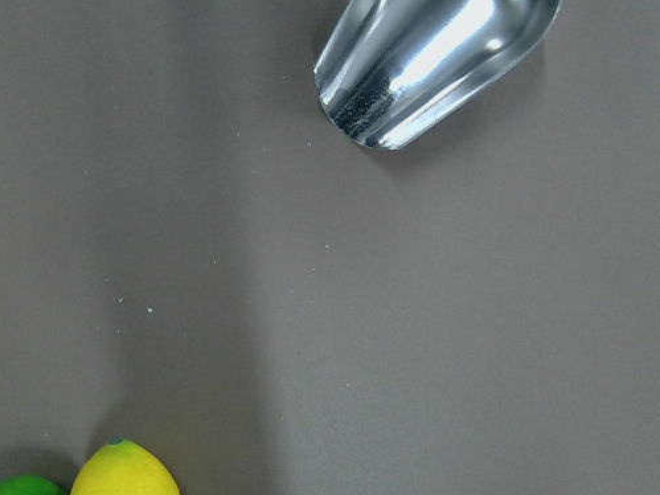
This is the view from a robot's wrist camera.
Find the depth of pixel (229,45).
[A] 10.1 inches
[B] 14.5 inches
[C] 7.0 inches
B
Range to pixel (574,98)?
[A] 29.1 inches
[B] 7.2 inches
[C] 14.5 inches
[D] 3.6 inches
C
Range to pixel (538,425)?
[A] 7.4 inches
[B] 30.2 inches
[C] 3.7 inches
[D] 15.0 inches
D
